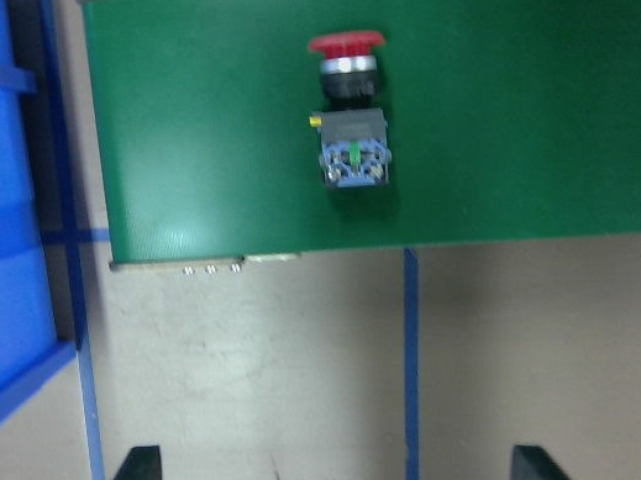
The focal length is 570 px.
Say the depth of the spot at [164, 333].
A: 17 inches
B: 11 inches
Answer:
A
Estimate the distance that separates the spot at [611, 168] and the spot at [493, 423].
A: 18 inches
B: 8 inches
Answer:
B
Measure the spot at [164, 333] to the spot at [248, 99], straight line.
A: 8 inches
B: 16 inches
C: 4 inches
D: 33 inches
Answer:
A
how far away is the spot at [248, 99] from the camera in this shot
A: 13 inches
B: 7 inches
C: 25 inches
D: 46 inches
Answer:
A
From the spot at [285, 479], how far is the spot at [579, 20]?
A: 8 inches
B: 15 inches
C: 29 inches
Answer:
B
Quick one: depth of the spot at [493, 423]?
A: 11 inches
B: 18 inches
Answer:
B
